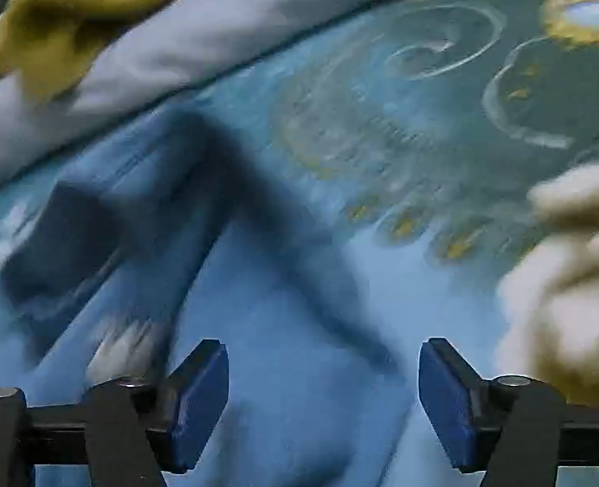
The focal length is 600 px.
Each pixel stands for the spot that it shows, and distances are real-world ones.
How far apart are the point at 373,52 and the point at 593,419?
0.314 metres

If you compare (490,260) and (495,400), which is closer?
(495,400)

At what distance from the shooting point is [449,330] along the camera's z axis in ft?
0.660

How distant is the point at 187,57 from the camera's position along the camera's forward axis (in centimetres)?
42.5

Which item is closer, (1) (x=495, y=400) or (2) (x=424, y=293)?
(1) (x=495, y=400)

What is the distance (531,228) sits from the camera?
0.215 meters

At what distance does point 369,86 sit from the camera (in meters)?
0.336

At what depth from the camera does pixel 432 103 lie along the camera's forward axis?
0.979 ft

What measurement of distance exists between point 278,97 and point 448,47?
110 millimetres

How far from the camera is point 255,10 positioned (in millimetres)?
411

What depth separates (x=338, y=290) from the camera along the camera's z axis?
0.230 metres

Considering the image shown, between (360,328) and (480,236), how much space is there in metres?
0.058

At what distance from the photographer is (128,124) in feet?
1.469

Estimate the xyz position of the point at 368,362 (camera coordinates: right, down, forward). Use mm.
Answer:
(22, 39, 197)

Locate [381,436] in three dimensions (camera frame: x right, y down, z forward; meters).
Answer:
(0.024, 0.058, 0.174)

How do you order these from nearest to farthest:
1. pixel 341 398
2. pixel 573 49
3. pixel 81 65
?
pixel 341 398 → pixel 573 49 → pixel 81 65

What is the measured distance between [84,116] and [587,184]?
1.217ft

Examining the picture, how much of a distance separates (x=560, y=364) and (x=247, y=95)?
28.3 centimetres

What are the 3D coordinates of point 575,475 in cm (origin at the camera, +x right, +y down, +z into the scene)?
(7.3, 6.3, 14.3)

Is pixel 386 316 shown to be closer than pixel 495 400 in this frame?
No

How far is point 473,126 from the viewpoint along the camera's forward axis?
27.1cm

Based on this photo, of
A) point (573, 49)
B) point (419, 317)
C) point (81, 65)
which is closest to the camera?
point (419, 317)

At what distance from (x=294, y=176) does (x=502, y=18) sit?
161 mm
